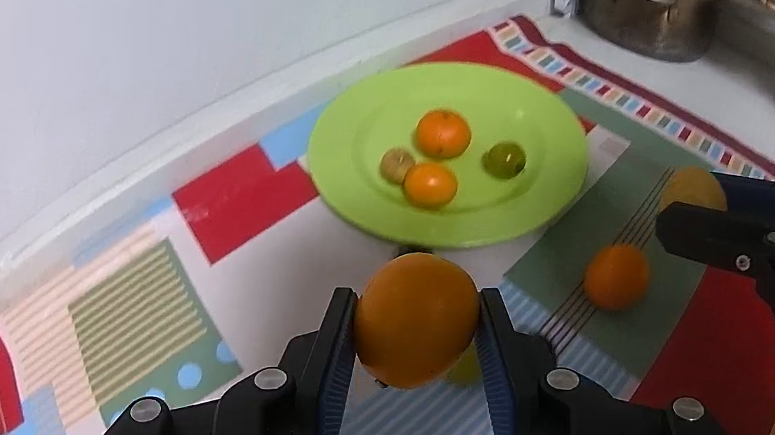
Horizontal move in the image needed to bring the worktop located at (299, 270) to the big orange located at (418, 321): right.
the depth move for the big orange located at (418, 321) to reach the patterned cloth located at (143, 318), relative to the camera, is farther
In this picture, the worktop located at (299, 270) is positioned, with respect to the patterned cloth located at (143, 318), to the right.
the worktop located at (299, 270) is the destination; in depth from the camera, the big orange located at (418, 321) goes farther
